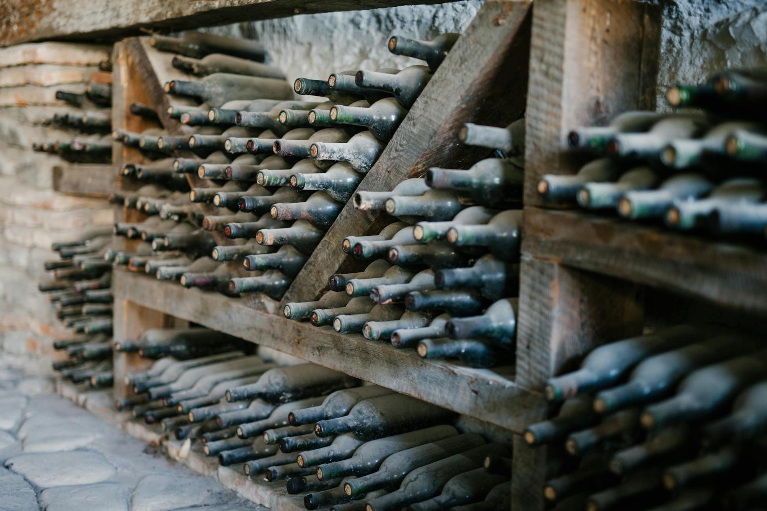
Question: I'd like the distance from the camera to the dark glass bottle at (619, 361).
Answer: approx. 5.4 feet

